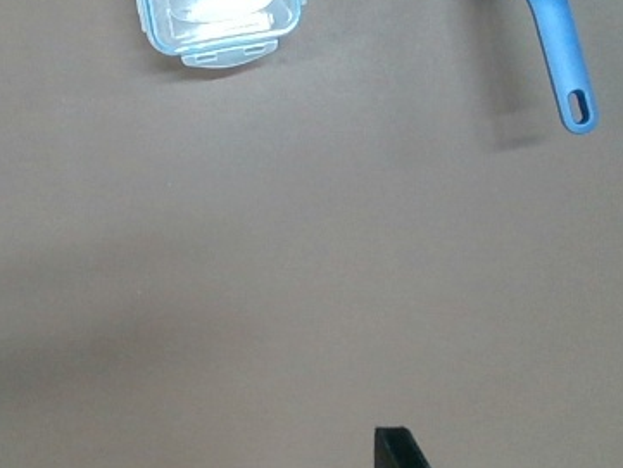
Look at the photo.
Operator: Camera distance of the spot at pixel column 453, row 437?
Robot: 69.5 centimetres, roughly.
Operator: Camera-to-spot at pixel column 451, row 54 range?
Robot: Its depth is about 64.2 centimetres.
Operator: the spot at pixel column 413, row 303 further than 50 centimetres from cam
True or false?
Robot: true
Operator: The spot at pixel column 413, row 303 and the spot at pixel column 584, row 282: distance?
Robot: ~17.0 centimetres
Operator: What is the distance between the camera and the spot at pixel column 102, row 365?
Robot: It's roughly 63.1 centimetres from the lens.
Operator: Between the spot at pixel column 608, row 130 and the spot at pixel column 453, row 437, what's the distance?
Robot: Close to 33.5 centimetres.
